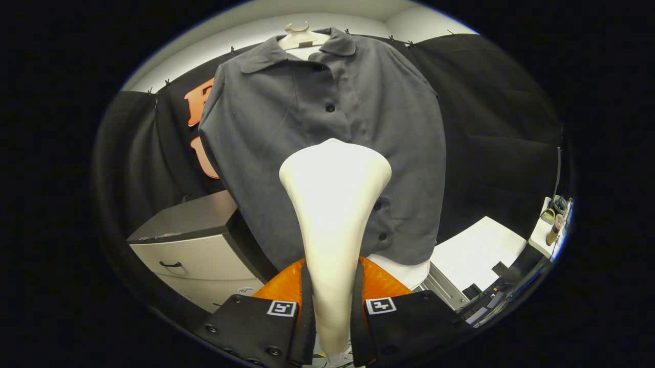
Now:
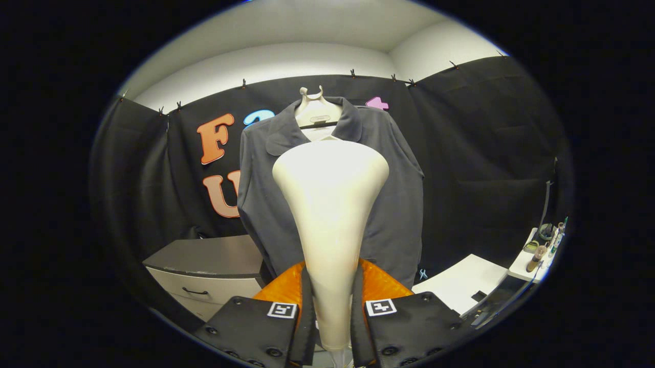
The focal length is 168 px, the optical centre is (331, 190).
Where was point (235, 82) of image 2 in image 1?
[222, 51]
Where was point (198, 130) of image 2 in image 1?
[186, 96]
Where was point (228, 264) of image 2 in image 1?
[199, 220]
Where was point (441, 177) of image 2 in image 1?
[449, 133]
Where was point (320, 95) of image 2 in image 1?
[306, 28]
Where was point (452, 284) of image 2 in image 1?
[466, 250]
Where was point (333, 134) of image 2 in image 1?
[321, 50]
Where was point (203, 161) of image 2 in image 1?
[190, 123]
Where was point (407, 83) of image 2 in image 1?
[406, 43]
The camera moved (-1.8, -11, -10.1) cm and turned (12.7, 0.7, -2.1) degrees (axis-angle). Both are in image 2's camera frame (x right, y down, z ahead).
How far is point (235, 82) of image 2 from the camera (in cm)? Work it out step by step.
Match in image 1: (222, 51)
Lens distortion: too large to triangulate
Depth by eye ~ 85.7 cm
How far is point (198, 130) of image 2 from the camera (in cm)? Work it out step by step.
Match in image 1: (186, 96)
Lens distortion: too large to triangulate
Depth by eye ~ 83.4 cm
